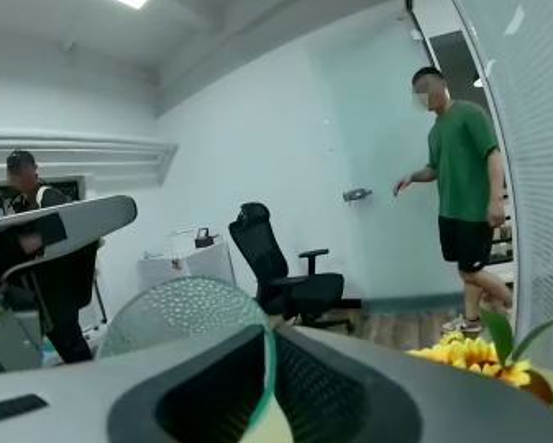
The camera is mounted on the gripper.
The z-distance from the camera to the green shirt at (458, 181) is 1.07 meters.
The range from the camera to the spot at pixel (278, 112) is 1.94 meters.
Comparing the spot at pixel (427, 118) with the spot at pixel (279, 53), the object at greater depth is the spot at pixel (279, 53).
Measured from the camera, the farther of the spot at pixel (153, 256) and the spot at pixel (276, 91) is the spot at pixel (153, 256).
In the comparison between the spot at pixel (358, 204) and the spot at pixel (386, 333), the closer to the camera is the spot at pixel (386, 333).
The actual distance between the green shirt at (458, 181) and the spot at pixel (427, 118) is close to 0.61 meters.
The distance separating the spot at pixel (386, 333) and the spot at pixel (358, 204) is roughly 0.92 meters.
